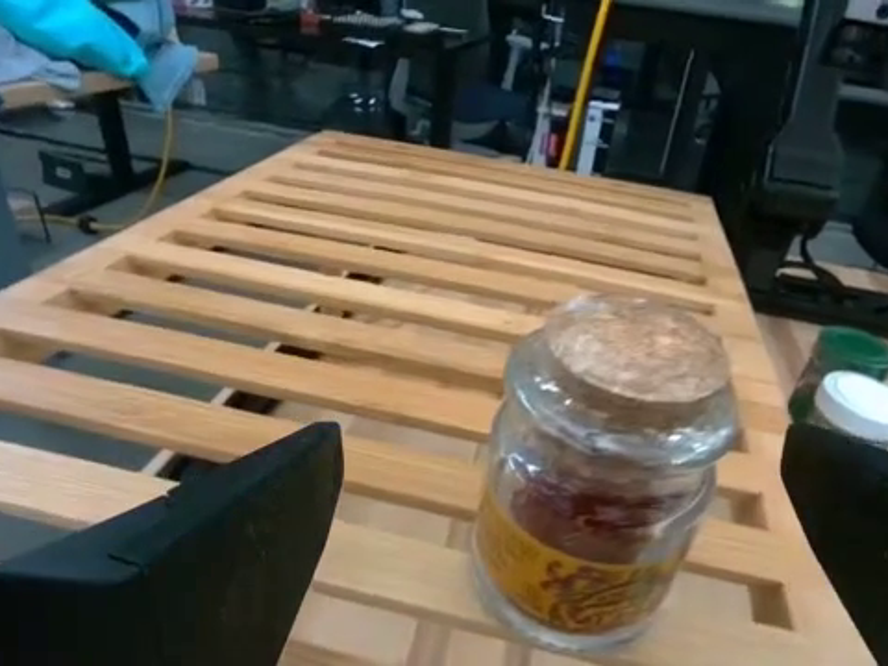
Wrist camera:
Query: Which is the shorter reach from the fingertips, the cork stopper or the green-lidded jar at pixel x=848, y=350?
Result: cork stopper
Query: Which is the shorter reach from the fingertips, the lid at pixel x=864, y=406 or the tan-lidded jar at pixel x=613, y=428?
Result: tan-lidded jar
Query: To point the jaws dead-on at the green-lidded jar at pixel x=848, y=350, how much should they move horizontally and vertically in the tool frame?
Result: 20.0 cm to the right, then 7.3 cm down
